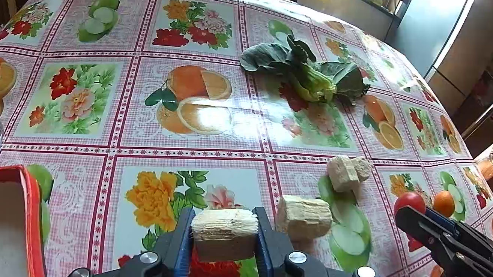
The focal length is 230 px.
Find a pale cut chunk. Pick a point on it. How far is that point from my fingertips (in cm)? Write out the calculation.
Where the fingertips would meet: pixel (221, 215), depth ≈ 13.1 cm
Pale cut chunk: pixel (224, 231), depth ≈ 10.0 cm
Forward = object depth − fingertip depth = 10.0 − 13.1 = -3.1 cm
Right of the fingertips ≈ 0.1 cm
Down from the fingertips ≈ 0.0 cm
Straight-line distance = √(forward² + right² + down²) = √((-3.1)² + 0.1² + 0.0²) = 3.1 cm
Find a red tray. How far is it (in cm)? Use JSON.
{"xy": [33, 208], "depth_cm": 9.9}
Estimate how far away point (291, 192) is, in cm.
17.1
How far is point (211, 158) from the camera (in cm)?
17.5
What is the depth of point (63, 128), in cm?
16.5
